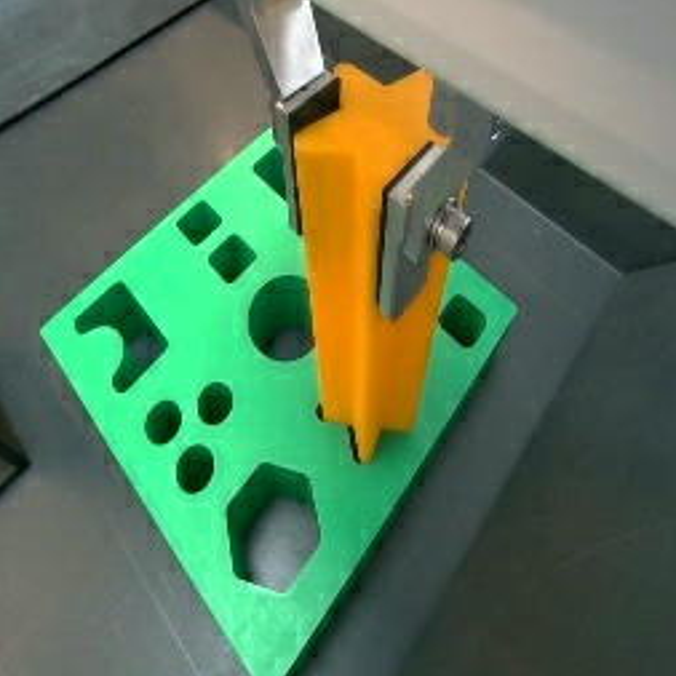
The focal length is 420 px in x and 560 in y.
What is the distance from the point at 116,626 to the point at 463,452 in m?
0.241

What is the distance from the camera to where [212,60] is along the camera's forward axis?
485 mm

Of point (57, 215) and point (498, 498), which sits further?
point (57, 215)

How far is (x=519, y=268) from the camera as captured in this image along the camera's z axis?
0.363 m

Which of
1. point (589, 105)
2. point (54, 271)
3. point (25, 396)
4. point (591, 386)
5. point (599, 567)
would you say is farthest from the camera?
point (54, 271)

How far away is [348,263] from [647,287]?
293 millimetres

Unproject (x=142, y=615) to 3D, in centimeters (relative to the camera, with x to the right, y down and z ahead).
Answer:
(-12.1, 13.0, 25.5)

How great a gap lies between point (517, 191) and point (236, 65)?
12.95 inches

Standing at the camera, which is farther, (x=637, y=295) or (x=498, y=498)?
(x=637, y=295)

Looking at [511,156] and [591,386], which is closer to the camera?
[591,386]

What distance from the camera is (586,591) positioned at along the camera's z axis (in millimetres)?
207

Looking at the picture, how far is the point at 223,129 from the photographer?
0.437 m

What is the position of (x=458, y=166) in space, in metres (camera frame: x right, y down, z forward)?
(0.031, -0.033, 0.108)

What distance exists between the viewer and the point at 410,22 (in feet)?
0.257

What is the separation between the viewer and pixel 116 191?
40.1 cm

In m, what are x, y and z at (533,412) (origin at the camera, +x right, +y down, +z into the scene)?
(0.145, 0.042, 0.311)

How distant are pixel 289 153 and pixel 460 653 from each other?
0.214m

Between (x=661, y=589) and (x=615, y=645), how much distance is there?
2.9cm

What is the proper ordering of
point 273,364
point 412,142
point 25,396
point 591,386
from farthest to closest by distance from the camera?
point 25,396, point 591,386, point 273,364, point 412,142

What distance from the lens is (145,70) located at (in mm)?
477

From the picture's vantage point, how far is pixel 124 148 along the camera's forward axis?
0.425 m

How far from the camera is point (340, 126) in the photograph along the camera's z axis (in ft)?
0.419

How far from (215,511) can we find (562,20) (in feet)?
0.733
